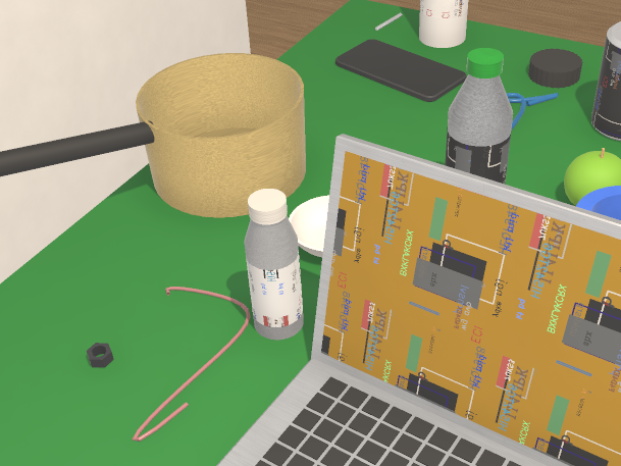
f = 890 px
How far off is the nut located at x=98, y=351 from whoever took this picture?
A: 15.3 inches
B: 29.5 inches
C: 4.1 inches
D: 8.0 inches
B
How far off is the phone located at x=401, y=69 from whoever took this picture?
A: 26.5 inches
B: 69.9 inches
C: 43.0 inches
C
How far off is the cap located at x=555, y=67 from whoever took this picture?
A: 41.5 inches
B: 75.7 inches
A
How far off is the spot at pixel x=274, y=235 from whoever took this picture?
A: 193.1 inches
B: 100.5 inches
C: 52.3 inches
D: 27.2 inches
D
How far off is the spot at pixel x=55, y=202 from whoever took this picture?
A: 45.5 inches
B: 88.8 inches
A
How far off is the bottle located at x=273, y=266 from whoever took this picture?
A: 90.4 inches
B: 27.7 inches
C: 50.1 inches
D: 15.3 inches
B
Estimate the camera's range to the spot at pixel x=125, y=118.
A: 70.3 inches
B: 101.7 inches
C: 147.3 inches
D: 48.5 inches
D
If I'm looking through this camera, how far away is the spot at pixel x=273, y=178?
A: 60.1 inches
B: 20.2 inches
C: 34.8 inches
C
